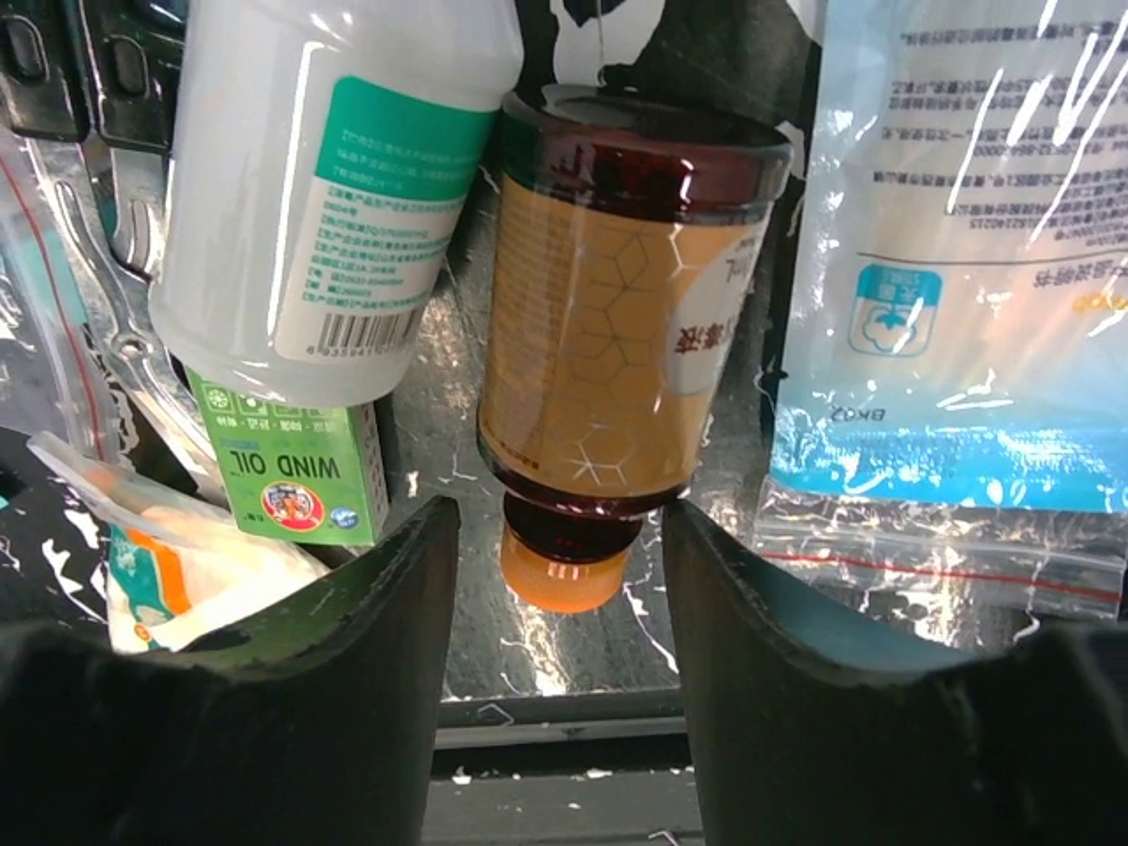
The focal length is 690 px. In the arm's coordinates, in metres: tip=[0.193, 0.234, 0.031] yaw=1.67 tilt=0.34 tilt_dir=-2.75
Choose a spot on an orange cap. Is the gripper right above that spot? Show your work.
Orange cap: pixel (554, 586)
Where the gripper would land: (562, 520)
Gap right in the image ≈ -0.001 m
Gap up in the image ≈ -0.009 m
Image right, in the arm's axes = (cos(yaw), sin(yaw)) = (cos(1.67), sin(1.67)) = (-0.099, 0.995)
Image up, in the arm's axes = (-sin(yaw), cos(yaw)) = (-0.995, -0.099)
Move = gap right × image right + gap up × image up = -0.001 × (-0.099, 0.995) + (-0.009) × (-0.995, -0.099) = (0.009, 0.000) m
Target = tip + move = (0.193, 0.234) + (0.009, 0.000) = (0.202, 0.234) m
Length of the move = √(0.009² + 0.000²) = 0.009 m
Lined up (within 0.02 m)? 0.009 < 0.02, so yes
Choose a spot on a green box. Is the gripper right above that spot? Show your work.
Green box: pixel (304, 467)
Where the gripper would land: (562, 520)
Gap right in the image ≈ -0.060 m
Gap up in the image ≈ 0.006 m
Image right, in the arm's axes = (cos(yaw), sin(yaw)) = (cos(1.67), sin(1.67)) = (-0.099, 0.995)
Image up, in the arm's axes = (-sin(yaw), cos(yaw)) = (-0.995, -0.099)
Move = gap right × image right + gap up × image up = -0.060 × (-0.099, 0.995) + 0.006 × (-0.995, -0.099) = (0.000, -0.060) m
Target = tip + move = (0.193, 0.234) + (0.000, -0.060) = (0.193, 0.174) m
Length of the move = √(0.000² + (-0.060)²) = 0.060 m
Lined up (within 0.02 m)? 0.060 ≥ 0.02, so no
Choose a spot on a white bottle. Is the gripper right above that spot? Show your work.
White bottle: pixel (335, 118)
Where the gripper would land: (562, 520)
Gap right in the image ≈ -0.025 m
Gap up in the image ≈ 0.082 m
Image right, in the arm's axes = (cos(yaw), sin(yaw)) = (cos(1.67), sin(1.67)) = (-0.099, 0.995)
Image up, in the arm's axes = (-sin(yaw), cos(yaw)) = (-0.995, -0.099)
Move = gap right × image right + gap up × image up = -0.025 × (-0.099, 0.995) + 0.082 × (-0.995, -0.099) = (-0.079, -0.033) m
Target = tip + move = (0.193, 0.234) + (-0.079, -0.033) = (0.114, 0.201) m
Length of the move = √((-0.079)² + (-0.033)²) = 0.086 m
Lined up (within 0.02 m)? 0.086 ≥ 0.02, so no
